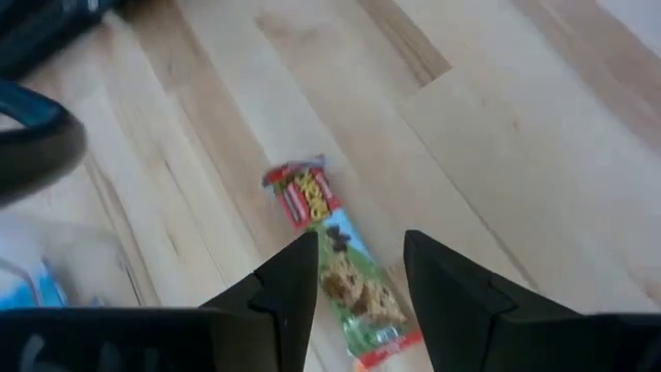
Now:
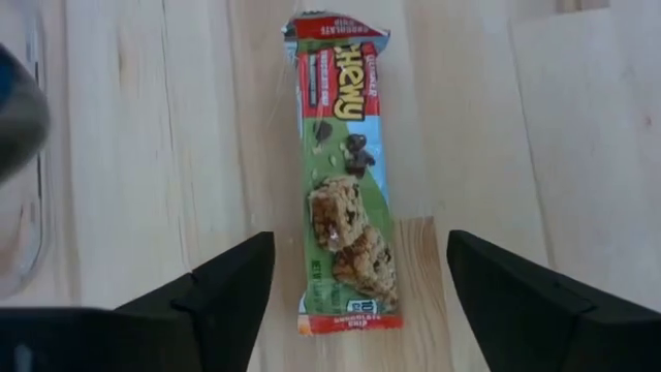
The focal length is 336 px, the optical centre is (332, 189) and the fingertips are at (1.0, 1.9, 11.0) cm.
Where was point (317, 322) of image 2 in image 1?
[365, 359]
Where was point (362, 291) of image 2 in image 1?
[381, 324]
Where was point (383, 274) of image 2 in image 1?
[389, 306]
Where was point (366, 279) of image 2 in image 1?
[379, 315]
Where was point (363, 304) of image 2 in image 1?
[386, 333]
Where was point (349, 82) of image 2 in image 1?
[312, 196]
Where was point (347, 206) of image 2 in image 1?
[346, 273]
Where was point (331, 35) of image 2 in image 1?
[289, 172]
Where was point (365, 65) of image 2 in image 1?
[317, 181]
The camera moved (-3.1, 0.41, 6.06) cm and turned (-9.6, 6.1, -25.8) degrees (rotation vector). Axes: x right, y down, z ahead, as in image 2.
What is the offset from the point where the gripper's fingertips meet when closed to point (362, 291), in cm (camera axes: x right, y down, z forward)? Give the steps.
In image 1: (381, 324)
Lens distortion: small
Corrected for the turn = (381, 324) rotated by (9.6, -6.1, 25.8) degrees = (296, 263)
Disparity in x = 296 - 362 = -66 px
Pixels from centre = 296 - 332 = -36 px
Depth = (focal length × move right - pixels from centre × move ahead) / disparity = (336 × (-3.1) - (-36) × 6.06) / (-66) = (-1041.6 - (-218.16)) / (-66) = -823.44 / (-66) = 12.5 cm
Right of the camera = (x - centre x) × depth / focal length = (362 - 332) × 12.5 / 336 = 1.1 cm
Down from the camera = (y - centre y) × depth / focal length = (291 - 189) × 12.5 / 336 = 3.8 cm
Offset = (right, down, depth) - fingertips = (1.1, 3.8, 12.5) - (1.0, 1.9, 11.0) = (0.1, 1.9, 1.5) cm
Between the fingers? no
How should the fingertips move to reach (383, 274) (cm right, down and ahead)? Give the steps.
In image 1: (389, 306)
Lens distortion: small
Corrected for the turn = (389, 306) rotated by (9.6, -6.1, 25.8) degrees = (311, 252)
Disparity in x = 311 - 383 = -72 px
Pixels from centre = 311 - 332 = -21 px
Depth = (focal length × move right - pixels from centre × move ahead) / disparity = (336 × (-3.1) - (-21) × 6.06) / (-72) = (-1041.6 - (-127.26)) / (-72) = -914.34 / (-72) = 12.7 cm
Right of the camera = (x - centre x) × depth / focal length = (383 - 332) × 12.7 / 336 = 1.9 cm
Down from the camera = (y - centre y) × depth / focal length = (274 - 189) × 12.7 / 336 = 3.2 cm
Offset = (right, down, depth) - fingertips = (1.9, 3.2, 12.7) - (1.0, 1.9, 11.0) = (0.9, 1.3, 1.7) cm
Between the fingers? no
